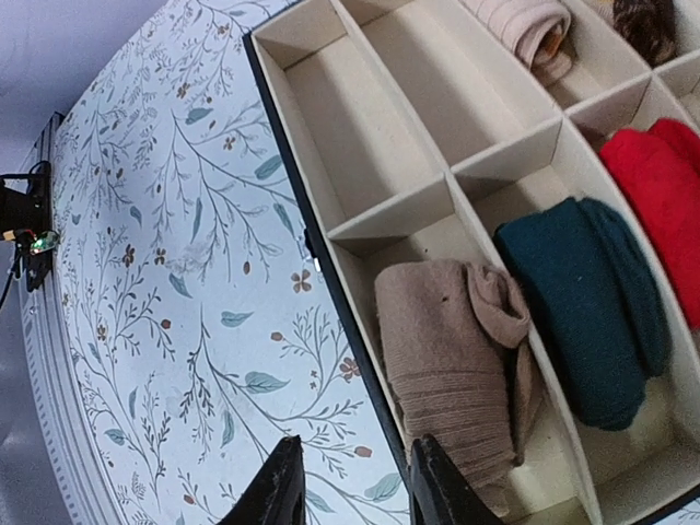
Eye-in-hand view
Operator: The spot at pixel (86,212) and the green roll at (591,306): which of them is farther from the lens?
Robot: spot at pixel (86,212)
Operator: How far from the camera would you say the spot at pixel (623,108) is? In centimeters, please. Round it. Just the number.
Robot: 14
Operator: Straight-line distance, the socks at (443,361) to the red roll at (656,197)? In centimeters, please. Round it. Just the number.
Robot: 11
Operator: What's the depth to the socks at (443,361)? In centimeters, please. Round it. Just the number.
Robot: 13
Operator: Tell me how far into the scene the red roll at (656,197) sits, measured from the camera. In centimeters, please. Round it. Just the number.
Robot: 11
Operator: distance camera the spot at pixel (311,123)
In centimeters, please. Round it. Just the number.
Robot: 23
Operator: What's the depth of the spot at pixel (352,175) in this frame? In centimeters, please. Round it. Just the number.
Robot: 21
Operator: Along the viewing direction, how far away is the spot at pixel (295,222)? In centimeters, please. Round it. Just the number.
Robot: 23
